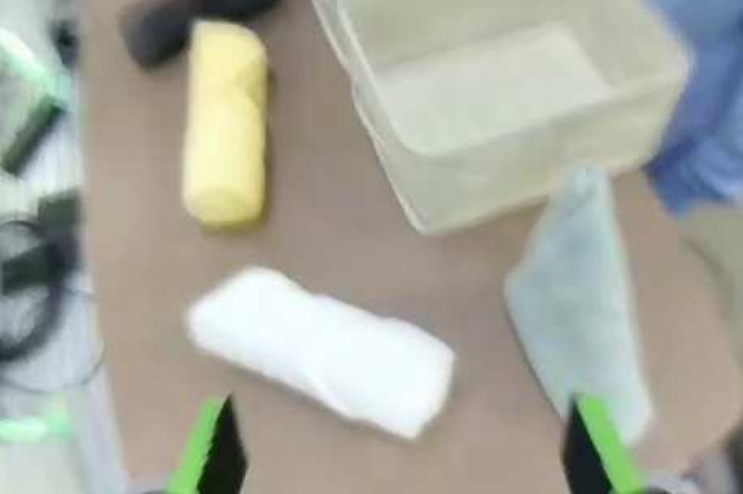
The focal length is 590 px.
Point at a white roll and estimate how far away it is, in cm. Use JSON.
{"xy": [380, 372], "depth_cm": 46.0}
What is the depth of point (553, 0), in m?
0.64
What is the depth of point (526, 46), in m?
0.66
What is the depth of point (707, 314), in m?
0.53
